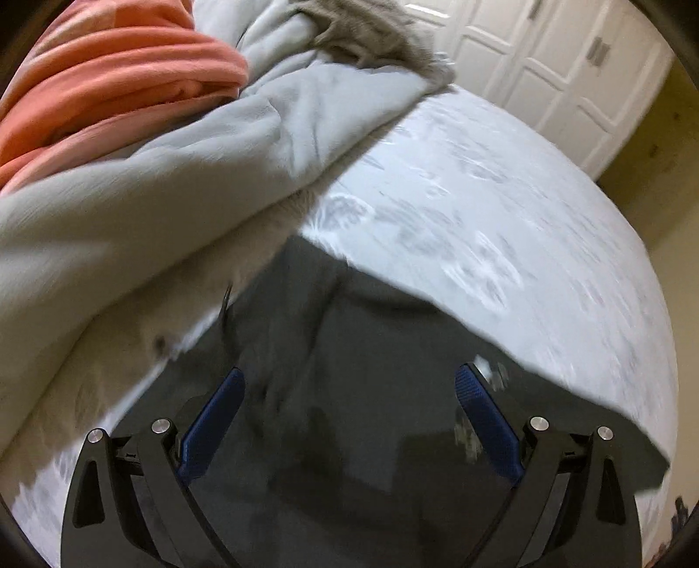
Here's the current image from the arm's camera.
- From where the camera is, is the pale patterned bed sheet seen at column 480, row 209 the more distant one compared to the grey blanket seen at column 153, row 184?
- yes
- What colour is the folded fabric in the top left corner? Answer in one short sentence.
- The folded fabric in the top left corner is orange.
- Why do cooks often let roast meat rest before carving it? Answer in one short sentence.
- Resting helps the meat keep more of its juices when it is cut.
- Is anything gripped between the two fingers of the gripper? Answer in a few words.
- No, the fingers are open.
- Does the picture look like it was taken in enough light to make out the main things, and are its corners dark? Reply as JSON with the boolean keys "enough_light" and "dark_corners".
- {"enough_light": true, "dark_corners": true}
